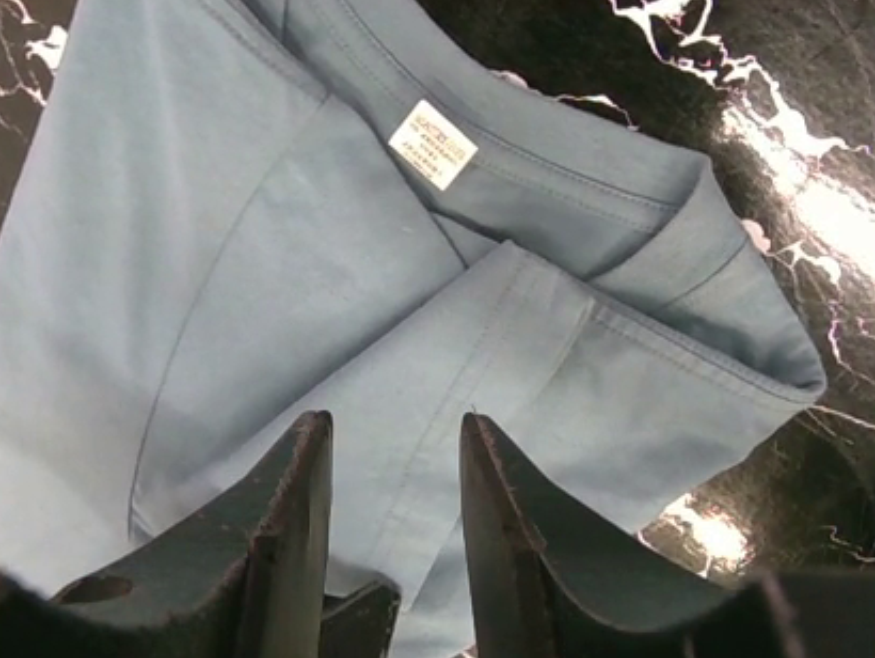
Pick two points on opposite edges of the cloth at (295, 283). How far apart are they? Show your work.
Real span ≈ 29.8 cm
Edge pixels: (15, 191), (760, 438)
Span in the image = sqrt((760 - 15)^2 + (438 - 191)^2) = 785 px
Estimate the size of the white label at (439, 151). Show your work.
Real span ≈ 2.5 cm
Edge pixels: (405, 122), (462, 170)
Span in the image = sqrt((462 - 405)^2 + (170 - 122)^2) = 75 px
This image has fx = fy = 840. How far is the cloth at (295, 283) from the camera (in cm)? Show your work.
Depth = focal length * real span / span in the image = 840 * 29.8 / 785 = 31.9 cm
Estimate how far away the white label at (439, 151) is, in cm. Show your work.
Depth = focal length * real span / span in the image = 840 * 2.5 / 75 = 28.0 cm
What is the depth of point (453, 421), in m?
0.306
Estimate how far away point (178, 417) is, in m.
0.362
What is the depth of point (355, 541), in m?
0.339
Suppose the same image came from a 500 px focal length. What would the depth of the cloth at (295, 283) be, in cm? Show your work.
Depth = focal length * real span / span in the image = 500 * 29.8 / 785 = 19.0 cm
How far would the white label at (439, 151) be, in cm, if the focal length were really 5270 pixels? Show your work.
Depth = focal length * real span / span in the image = 5270 * 2.5 / 75 = 175.7 cm
